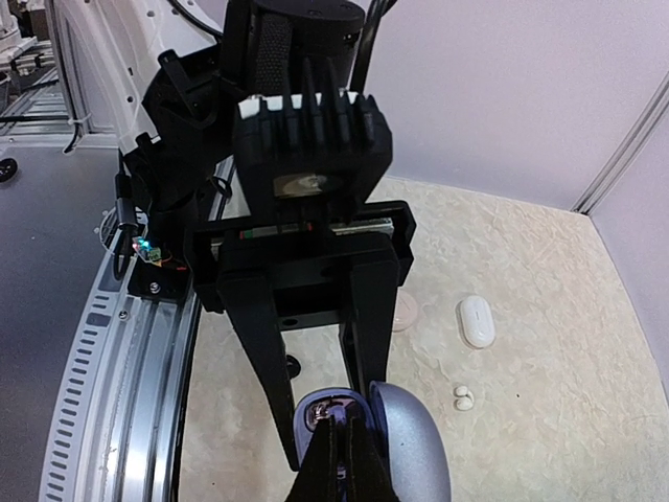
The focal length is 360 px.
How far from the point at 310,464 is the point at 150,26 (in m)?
0.258

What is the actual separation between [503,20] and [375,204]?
1.437 ft

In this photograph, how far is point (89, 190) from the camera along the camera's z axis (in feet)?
1.387

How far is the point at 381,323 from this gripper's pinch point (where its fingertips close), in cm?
4.8

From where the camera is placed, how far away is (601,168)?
595mm

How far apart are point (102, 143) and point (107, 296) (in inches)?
11.78

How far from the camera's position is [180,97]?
0.648 ft

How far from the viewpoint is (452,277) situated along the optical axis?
17.70 inches

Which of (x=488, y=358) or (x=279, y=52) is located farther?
(x=488, y=358)

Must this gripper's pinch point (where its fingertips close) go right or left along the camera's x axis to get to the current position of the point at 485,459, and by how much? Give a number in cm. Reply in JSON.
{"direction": "right", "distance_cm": 15.5}

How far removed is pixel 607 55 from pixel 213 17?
60.6 centimetres

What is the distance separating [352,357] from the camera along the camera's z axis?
150 mm

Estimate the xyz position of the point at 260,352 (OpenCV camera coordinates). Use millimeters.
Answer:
(-27, 38, 125)

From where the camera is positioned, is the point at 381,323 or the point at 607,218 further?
the point at 607,218

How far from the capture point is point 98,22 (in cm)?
21.2

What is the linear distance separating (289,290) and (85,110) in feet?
1.860

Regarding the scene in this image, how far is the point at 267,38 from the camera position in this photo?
0.137 m

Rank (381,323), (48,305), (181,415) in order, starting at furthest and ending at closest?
(48,305) > (181,415) > (381,323)

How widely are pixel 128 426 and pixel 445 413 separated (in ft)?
1.035

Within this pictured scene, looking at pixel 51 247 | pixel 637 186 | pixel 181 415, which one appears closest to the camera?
pixel 181 415

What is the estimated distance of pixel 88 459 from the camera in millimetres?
232

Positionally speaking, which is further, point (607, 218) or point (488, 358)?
point (607, 218)

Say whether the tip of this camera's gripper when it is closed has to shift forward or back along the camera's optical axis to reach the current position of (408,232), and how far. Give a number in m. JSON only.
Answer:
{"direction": "forward", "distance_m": 0.063}

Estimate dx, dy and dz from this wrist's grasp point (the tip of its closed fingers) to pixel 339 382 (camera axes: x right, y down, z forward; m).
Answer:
(0.002, 0.079, 0.245)

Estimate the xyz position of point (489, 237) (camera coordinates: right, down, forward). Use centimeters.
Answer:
(23.7, -1.8, 51.5)

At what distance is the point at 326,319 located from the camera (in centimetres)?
17.8

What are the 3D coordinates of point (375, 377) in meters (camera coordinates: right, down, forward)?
(0.015, 0.047, 0.126)
